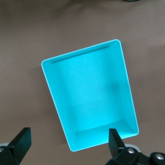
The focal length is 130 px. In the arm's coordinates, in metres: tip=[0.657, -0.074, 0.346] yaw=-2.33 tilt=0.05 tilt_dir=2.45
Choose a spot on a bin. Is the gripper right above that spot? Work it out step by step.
Bin: at (89, 96)
Spot straight below the gripper: (75, 83)
Error right in the image ~ 0.053 m
Error up in the image ~ -0.052 m
Image right, in the arm's axes = (cos(yaw), sin(yaw)) = (cos(-2.33), sin(-2.33)) = (-0.688, -0.725)
Image up, in the arm's axes = (-sin(yaw), cos(yaw)) = (0.725, -0.688)
Move = error right * image right + error up * image up = 0.053 * (-0.688, -0.725) + (-0.052) * (0.725, -0.688) = (-0.074, -0.003) m
Goal = tip + move = (0.657, -0.074) + (-0.074, -0.003) = (0.583, -0.077) m
Length of the move = sqrt((-0.074)**2 + (-0.003)**2) = 0.074 m
Lined up (within 0.02 m)? 0.074 >= 0.02, so no
